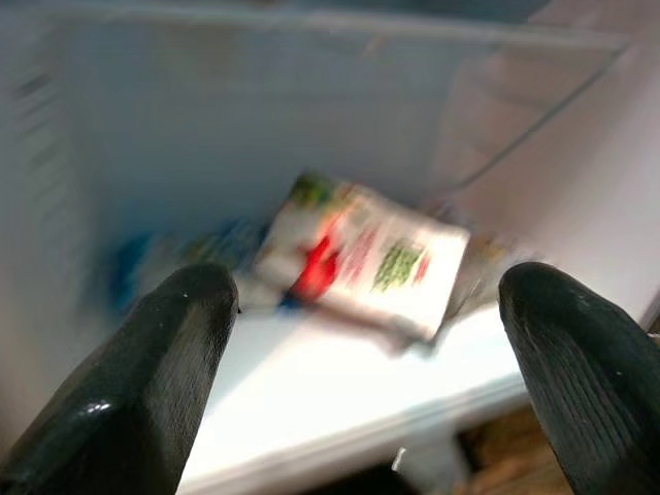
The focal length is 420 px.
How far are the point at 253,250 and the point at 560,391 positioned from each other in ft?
0.840

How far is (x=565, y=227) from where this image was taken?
35.0cm

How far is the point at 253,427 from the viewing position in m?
0.224

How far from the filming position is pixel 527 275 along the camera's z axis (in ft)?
0.296

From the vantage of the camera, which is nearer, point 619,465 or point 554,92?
point 619,465

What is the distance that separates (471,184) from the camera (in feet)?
1.404

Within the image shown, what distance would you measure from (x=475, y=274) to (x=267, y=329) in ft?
0.518

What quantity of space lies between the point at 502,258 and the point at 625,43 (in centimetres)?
16.9

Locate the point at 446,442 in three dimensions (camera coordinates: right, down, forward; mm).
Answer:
(70, 121, 262)

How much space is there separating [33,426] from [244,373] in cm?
20.1

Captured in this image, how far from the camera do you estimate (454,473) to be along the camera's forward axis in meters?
0.248

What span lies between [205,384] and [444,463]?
21.8 cm

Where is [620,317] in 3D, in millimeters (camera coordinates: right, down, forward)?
(48, 11, 70)

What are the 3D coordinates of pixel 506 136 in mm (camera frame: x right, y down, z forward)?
(160, -104, 387)

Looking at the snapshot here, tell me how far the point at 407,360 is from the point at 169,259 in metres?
0.175

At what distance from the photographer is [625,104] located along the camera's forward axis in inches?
11.58

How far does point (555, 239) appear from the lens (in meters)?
0.359

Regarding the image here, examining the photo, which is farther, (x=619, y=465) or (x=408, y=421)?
(x=408, y=421)

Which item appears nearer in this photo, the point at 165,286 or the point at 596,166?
the point at 165,286

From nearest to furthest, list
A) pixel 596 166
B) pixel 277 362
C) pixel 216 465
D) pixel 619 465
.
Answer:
pixel 619 465
pixel 216 465
pixel 277 362
pixel 596 166

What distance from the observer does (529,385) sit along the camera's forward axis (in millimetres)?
87

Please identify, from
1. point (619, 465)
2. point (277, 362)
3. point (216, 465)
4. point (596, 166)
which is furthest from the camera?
point (596, 166)

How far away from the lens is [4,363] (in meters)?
0.121
